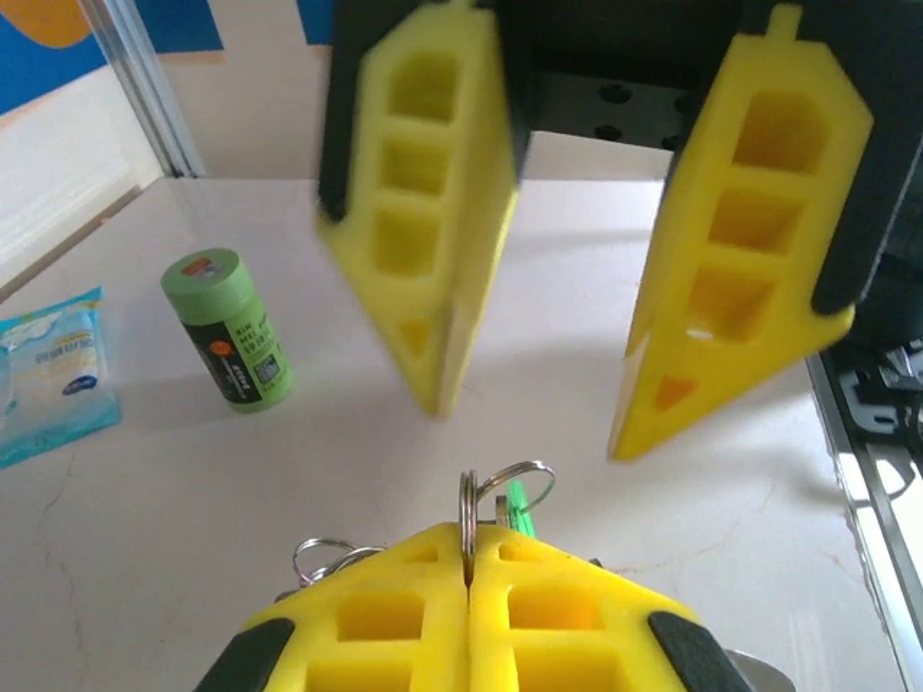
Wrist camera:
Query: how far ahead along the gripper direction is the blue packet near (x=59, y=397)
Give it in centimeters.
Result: 29.0 cm
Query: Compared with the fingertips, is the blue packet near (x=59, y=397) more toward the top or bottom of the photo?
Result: top
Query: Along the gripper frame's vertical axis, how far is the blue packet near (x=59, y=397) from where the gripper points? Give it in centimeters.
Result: 14.5 cm down
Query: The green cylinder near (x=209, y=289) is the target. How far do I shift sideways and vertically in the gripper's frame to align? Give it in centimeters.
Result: 15.3 cm to the left; 4.3 cm down
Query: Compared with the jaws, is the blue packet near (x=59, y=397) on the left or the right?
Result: left
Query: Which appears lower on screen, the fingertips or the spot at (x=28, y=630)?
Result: the spot at (x=28, y=630)
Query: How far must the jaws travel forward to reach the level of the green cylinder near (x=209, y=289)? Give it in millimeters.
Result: 246 mm
